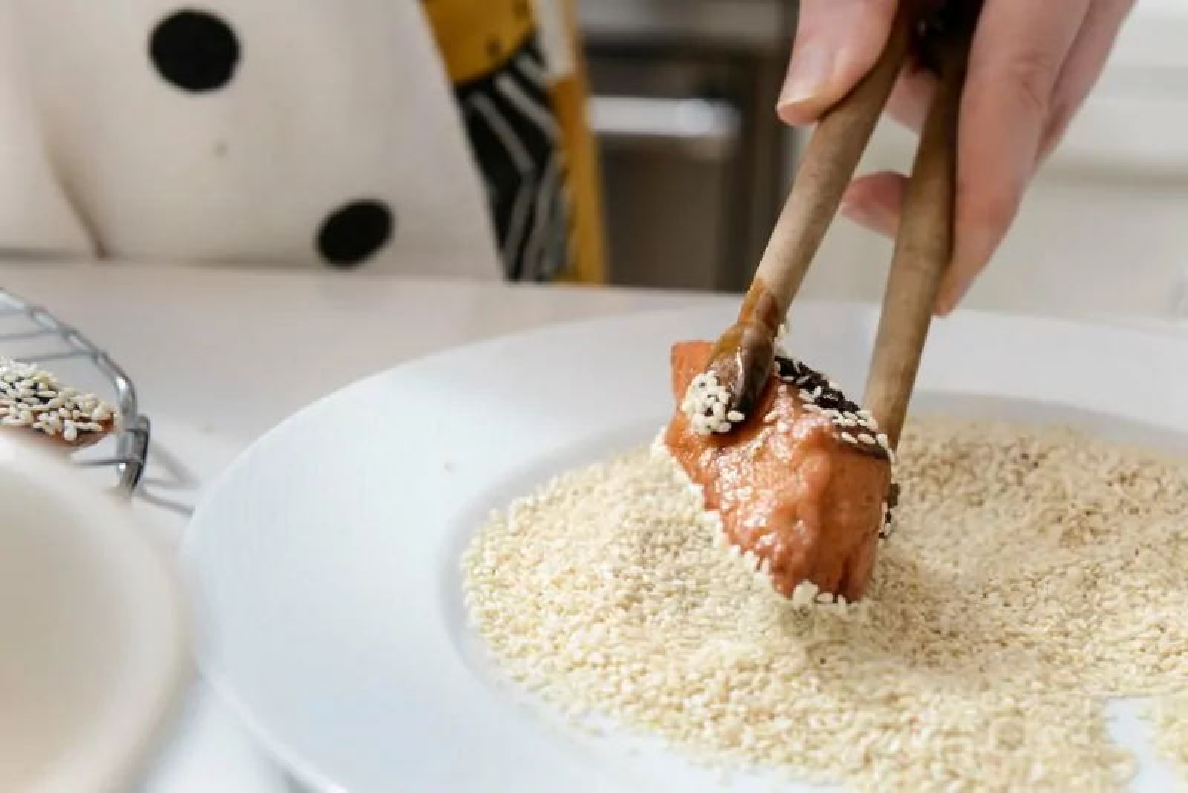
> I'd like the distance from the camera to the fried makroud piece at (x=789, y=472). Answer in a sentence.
It's about 32.9 cm away.
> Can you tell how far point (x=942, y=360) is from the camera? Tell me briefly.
Looks like 44.1 cm.
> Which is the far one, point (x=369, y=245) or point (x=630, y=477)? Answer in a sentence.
Point (x=369, y=245) is the more distant one.
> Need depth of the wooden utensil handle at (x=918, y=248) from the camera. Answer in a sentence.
That's 37.6 cm.
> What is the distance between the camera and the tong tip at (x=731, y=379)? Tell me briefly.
34.4 cm.
